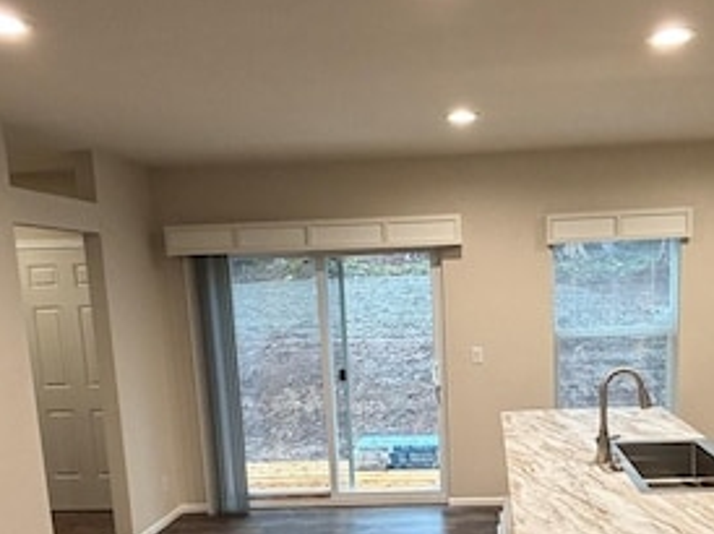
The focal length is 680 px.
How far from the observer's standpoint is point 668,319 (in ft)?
14.9

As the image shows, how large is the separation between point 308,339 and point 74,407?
6.15 feet

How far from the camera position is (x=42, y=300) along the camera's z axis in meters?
5.47

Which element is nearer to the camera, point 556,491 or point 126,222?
point 556,491

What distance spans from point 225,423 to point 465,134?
2.73 m

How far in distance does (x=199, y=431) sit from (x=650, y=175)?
148 inches

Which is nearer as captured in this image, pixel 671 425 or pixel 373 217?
pixel 671 425

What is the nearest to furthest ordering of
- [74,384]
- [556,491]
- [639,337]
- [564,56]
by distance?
1. [556,491]
2. [564,56]
3. [639,337]
4. [74,384]

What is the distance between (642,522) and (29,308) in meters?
4.91

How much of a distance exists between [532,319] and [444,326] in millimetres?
636

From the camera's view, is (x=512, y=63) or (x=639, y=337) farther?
(x=639, y=337)

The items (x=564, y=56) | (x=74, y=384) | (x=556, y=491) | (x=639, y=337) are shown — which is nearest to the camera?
(x=556, y=491)

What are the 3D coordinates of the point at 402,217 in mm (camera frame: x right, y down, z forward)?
(362, -303, 4832)

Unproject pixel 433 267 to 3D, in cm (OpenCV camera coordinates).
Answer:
(59, 3, 488)

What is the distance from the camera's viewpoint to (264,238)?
16.4 ft

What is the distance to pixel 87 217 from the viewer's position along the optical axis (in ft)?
14.5

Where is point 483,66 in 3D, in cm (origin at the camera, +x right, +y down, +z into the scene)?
(55, -79, 289)

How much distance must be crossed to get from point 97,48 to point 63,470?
3.82 metres

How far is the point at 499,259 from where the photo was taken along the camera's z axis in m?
4.73

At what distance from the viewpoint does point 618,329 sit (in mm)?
4606

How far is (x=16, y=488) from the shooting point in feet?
11.5

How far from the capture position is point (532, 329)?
15.3 ft

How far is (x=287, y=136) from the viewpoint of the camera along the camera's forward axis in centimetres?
421
